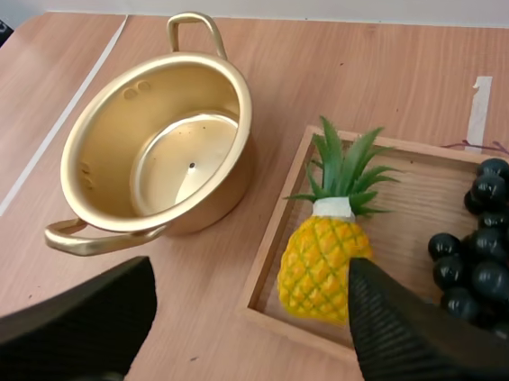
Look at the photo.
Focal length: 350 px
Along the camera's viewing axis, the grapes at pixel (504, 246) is 19.1 cm out.
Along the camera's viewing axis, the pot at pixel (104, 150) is 31.3 cm out.
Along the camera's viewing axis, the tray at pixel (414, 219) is 25.3 cm out.
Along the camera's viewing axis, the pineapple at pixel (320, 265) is 19.9 cm out.
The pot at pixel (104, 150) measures 17.2 cm across.
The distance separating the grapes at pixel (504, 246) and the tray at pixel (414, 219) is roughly 6.8 cm.
